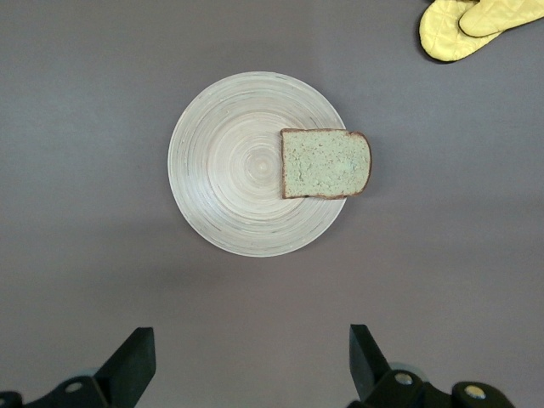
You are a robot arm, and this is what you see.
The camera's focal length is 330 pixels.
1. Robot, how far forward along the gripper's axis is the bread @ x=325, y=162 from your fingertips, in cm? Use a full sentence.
The axial distance from the jaws to the bread @ x=325, y=162 is 36.9 centimeters.
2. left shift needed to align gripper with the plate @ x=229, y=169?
yes
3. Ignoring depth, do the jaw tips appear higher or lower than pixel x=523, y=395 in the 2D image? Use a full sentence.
The jaw tips are higher in the 2D image.
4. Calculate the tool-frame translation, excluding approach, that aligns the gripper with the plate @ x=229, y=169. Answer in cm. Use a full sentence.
The alignment correction needed for the plate @ x=229, y=169 in the tool frame is 6.9 centimeters left and 9.2 centimeters up.
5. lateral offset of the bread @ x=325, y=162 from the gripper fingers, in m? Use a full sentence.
Taken left-right from the claw, the bread @ x=325, y=162 is located 0.090 meters right.
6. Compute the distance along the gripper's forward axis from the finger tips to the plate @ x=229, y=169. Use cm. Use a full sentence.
To be level with the plate @ x=229, y=169, the gripper must still advance 41.1 centimeters.
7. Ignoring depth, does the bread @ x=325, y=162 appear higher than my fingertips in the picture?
Yes.
